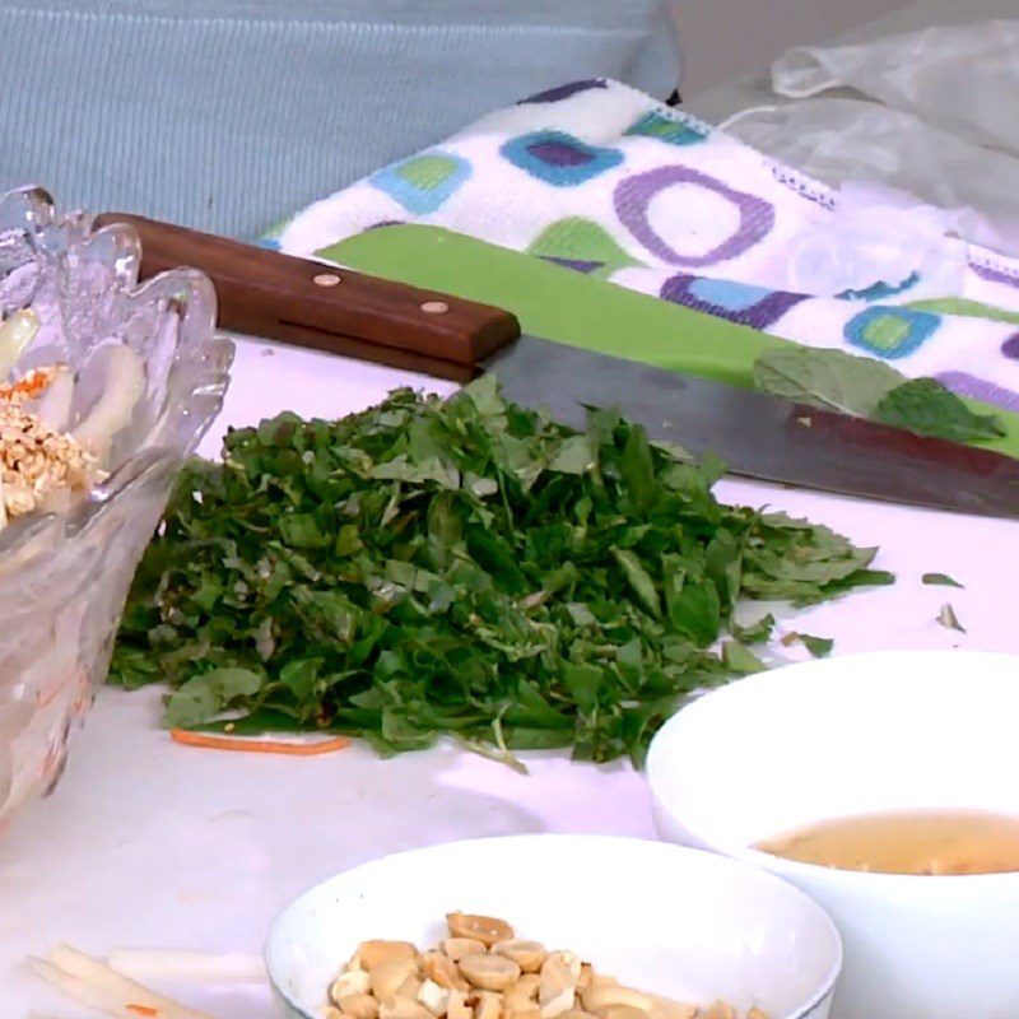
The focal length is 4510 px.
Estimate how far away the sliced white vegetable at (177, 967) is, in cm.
101.5
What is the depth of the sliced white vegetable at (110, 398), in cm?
111.9
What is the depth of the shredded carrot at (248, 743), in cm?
113.0
